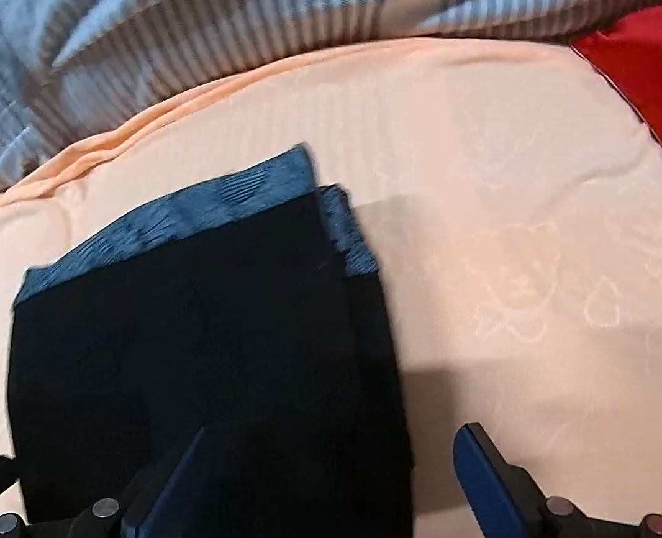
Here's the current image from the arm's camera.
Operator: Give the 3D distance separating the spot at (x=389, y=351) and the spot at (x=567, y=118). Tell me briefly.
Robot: Roughly 26.0 centimetres in a straight line.
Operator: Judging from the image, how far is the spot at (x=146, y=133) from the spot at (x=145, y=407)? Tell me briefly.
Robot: Somewhere around 31.7 centimetres.
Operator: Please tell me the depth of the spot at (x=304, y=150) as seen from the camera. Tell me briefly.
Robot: About 18.4 centimetres.
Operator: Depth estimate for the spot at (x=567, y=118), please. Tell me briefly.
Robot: Estimated at 26.3 centimetres.
